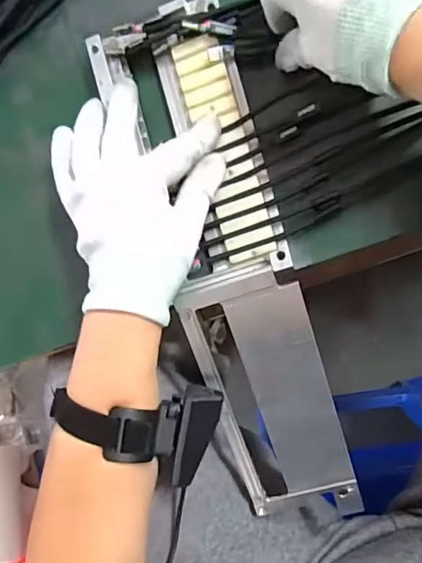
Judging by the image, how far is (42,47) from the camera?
42.3cm

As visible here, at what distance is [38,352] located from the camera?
1.291ft

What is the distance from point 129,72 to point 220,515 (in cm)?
35.0

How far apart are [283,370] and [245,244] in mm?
96

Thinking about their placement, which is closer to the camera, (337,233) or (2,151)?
(337,233)

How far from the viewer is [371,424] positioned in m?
1.045

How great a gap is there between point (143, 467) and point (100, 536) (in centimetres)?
5.1

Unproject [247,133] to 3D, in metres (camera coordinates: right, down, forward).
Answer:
(0.027, -0.102, 0.372)

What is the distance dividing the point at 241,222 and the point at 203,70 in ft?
0.365

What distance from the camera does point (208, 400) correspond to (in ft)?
1.098

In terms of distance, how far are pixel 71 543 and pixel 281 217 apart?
25.9cm

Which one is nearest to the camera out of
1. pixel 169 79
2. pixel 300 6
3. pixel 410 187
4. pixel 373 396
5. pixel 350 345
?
pixel 300 6

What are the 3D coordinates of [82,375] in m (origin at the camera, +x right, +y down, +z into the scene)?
(-0.083, 0.062, 0.317)

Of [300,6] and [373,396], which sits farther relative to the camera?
[373,396]

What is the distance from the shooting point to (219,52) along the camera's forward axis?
37.5 centimetres

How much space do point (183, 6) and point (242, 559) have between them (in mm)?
427

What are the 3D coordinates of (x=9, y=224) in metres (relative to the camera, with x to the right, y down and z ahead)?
(-0.160, -0.042, 0.413)

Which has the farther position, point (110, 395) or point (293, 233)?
point (293, 233)

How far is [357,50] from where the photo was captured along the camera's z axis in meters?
0.281

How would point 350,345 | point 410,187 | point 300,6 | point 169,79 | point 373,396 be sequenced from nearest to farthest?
point 300,6
point 410,187
point 169,79
point 373,396
point 350,345

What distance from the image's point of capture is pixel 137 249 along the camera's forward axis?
31.9 centimetres

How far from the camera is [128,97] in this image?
1.219 ft

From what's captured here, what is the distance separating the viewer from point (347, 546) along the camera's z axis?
1.350 feet
